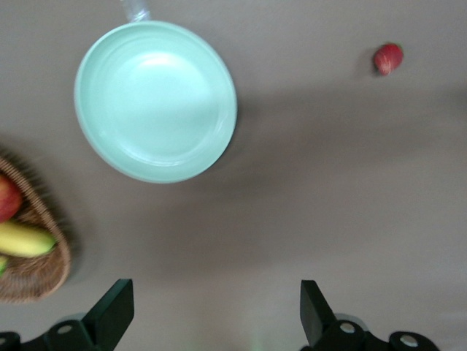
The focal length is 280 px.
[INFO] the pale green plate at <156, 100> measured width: 198mm
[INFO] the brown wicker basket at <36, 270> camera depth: 468mm
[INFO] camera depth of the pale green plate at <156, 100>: 368mm
